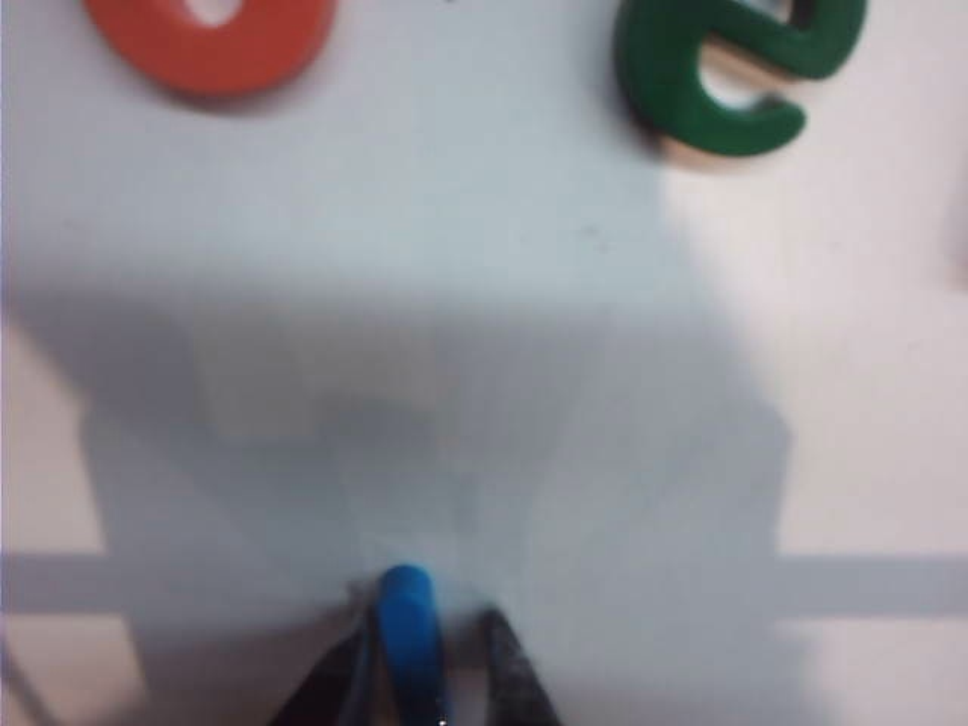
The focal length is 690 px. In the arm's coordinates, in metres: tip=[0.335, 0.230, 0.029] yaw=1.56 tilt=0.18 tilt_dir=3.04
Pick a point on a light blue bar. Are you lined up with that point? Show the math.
Light blue bar: at (407, 620)
Spot straight below the gripper: (428, 628)
Offset right in the image ≈ -0.001 m
Offset up in the image ≈ 0.011 m
Image right, in the arm's axes = (cos(yaw), sin(yaw)) = (cos(1.56), sin(1.56)) = (0.011, 1.000)
Image up, in the arm's axes = (-sin(yaw), cos(yaw)) = (-1.000, 0.011)
Move = offset right × image right + offset up × image up = -0.001 × (0.011, 1.000) + 0.011 × (-1.000, 0.011) = (-0.011, -0.001) m
Target = tip + move = (0.335, 0.230) + (-0.011, -0.001) = (0.324, 0.229) m
Length of the move = √((-0.011)² + (-0.001)²) = 0.011 m
Lined up (within 0.02 m)? 0.011 < 0.02, so yes
